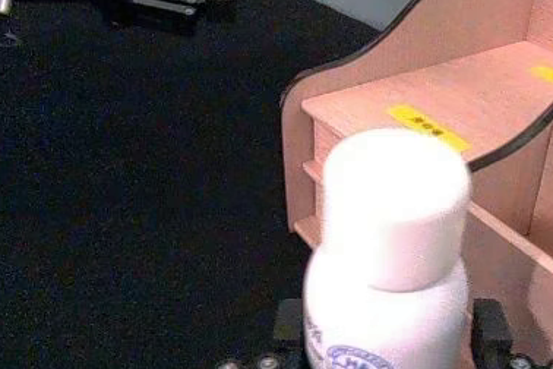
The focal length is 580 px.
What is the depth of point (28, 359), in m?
0.255
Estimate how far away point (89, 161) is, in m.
0.389
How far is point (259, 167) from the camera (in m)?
0.393
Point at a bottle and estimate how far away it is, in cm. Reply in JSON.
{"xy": [385, 290], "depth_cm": 13.4}
